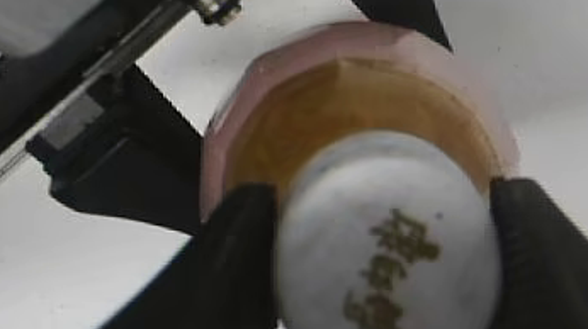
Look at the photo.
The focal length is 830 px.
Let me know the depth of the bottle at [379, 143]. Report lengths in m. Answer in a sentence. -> The depth is 0.113 m.
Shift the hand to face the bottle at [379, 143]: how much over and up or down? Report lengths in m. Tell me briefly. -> Approximately 0.001 m to the left and 0.017 m up.
